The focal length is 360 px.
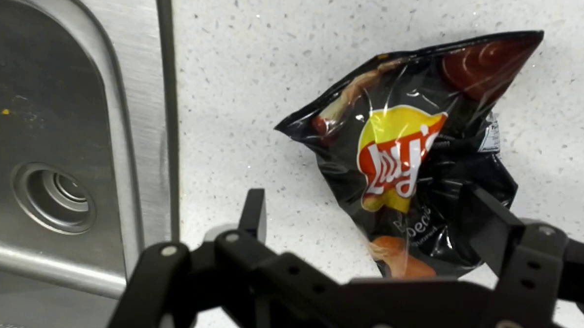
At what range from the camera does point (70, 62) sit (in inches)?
14.15

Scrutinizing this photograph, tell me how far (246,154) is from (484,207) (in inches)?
5.67

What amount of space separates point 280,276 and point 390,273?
12.5 centimetres

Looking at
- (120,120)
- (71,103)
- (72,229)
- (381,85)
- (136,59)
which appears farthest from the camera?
(72,229)

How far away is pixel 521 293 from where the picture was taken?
0.260ft

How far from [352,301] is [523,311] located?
0.114ft

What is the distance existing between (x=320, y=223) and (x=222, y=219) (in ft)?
0.239

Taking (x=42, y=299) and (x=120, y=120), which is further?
(x=42, y=299)

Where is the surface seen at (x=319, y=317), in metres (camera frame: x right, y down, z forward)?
(0.006, 0.033, 0.077)

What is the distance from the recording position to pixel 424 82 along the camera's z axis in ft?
0.530

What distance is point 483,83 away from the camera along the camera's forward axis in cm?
15.2

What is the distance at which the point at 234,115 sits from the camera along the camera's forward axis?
0.220 metres

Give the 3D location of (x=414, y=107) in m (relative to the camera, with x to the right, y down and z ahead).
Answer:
(0.056, -0.026, 0.162)

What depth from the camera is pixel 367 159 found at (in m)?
0.179

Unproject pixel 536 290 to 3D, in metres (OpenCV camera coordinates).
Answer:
(0.055, 0.028, 0.080)

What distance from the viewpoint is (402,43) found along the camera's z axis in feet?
0.600

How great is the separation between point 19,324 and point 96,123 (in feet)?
1.069

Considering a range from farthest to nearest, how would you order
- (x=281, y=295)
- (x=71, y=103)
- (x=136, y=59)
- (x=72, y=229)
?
(x=72, y=229) > (x=71, y=103) > (x=136, y=59) > (x=281, y=295)

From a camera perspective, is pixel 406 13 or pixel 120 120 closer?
pixel 406 13

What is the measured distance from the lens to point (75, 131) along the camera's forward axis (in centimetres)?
40.6

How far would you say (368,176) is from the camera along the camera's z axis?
0.603 feet

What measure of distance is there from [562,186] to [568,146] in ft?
0.089

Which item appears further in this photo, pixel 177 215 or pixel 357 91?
pixel 177 215
